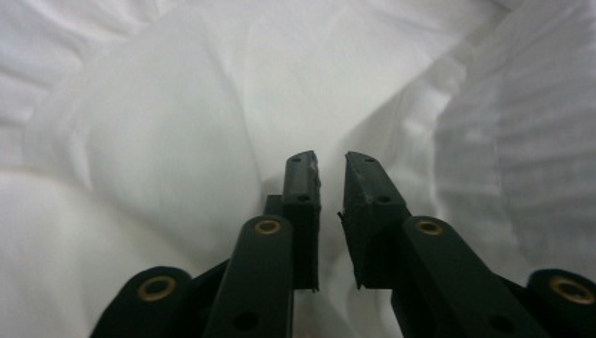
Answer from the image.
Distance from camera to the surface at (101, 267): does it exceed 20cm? no
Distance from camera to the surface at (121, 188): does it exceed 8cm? yes
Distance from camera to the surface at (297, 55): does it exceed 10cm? yes
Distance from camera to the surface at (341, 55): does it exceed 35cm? no
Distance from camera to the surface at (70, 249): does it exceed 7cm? yes
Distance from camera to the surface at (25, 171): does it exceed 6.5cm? yes
